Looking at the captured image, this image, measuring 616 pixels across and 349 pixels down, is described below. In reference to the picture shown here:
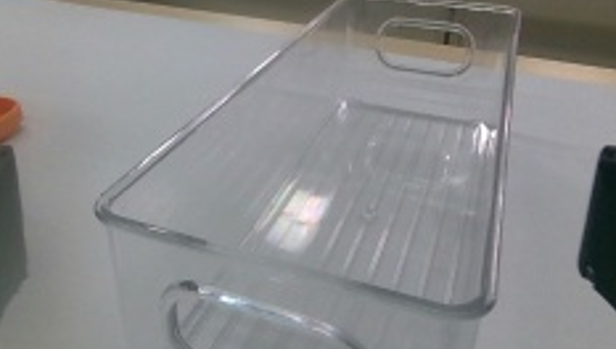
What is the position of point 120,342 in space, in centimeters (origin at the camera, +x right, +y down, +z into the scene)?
(-6.7, 5.9, 20.3)

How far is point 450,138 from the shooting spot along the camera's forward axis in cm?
34.2

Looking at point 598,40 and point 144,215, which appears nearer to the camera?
point 144,215

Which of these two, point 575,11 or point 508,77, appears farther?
point 575,11

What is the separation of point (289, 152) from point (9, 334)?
5.99 inches

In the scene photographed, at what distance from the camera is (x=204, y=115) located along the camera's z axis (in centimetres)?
19.5

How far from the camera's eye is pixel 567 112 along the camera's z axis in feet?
1.25

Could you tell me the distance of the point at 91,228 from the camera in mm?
257

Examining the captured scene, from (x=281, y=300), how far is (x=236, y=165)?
10.1 cm

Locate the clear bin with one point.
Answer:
(323, 194)

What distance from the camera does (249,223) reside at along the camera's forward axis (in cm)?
26.1

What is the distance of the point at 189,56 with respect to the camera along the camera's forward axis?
0.45m

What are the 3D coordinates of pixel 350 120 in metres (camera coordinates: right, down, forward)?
(0.025, -0.034, 0.357)

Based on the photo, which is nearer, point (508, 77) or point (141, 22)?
point (508, 77)

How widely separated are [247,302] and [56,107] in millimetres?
281

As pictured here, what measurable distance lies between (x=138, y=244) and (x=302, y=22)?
1564mm

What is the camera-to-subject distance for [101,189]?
11.20 inches

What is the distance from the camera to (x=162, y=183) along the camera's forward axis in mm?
175
